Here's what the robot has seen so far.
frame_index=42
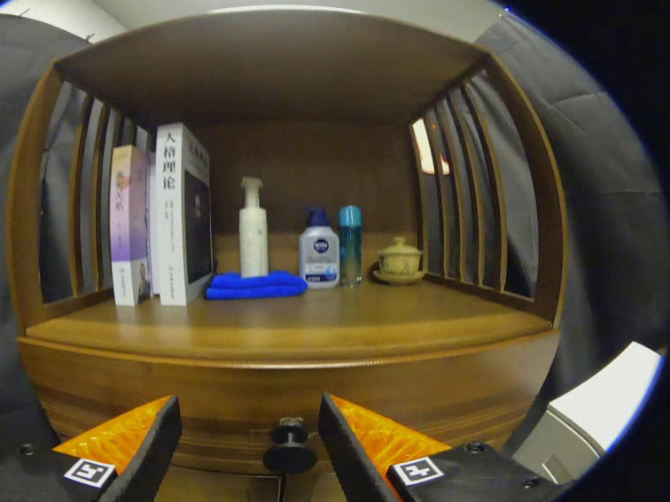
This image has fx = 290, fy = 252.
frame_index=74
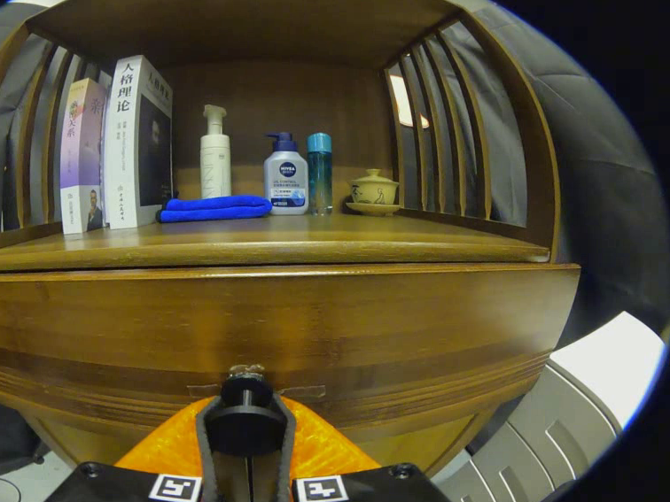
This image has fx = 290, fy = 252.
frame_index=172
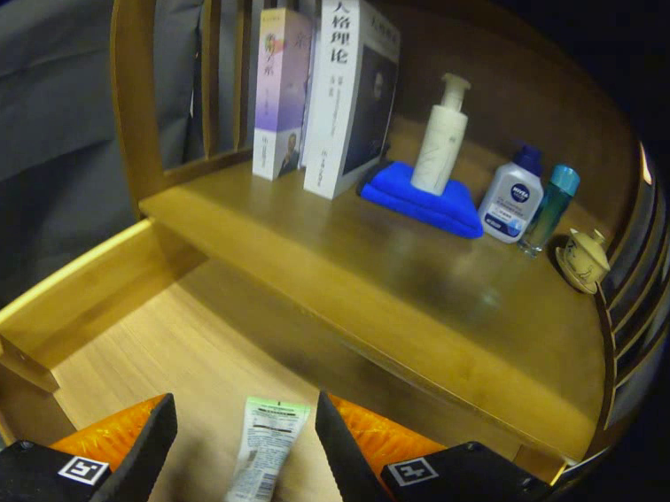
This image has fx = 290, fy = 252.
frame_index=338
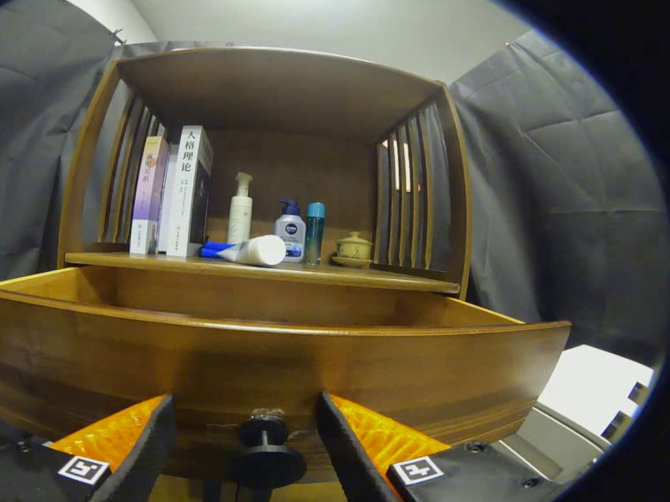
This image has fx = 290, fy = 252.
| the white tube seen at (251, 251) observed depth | 33.5 cm |
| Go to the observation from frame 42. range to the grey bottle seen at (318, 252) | 42.8 cm |
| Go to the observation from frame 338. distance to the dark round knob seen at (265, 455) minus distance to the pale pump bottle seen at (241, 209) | -45.1 cm |
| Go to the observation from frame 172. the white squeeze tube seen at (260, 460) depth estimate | 16.6 cm |
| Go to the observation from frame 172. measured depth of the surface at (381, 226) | 27.9 cm |
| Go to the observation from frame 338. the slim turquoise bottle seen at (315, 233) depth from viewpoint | 58.6 cm |
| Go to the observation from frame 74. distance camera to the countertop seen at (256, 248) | 15.1 cm |
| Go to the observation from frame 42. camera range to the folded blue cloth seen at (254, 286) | 36.2 cm |
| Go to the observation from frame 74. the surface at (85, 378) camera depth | 12.0 cm |
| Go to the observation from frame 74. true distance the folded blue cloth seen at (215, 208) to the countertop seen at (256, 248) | 20.4 cm |
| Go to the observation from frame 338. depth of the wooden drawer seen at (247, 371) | 12.3 cm |
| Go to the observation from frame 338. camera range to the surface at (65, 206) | 24.9 cm |
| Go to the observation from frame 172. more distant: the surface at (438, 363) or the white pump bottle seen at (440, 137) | The white pump bottle seen at (440, 137) |
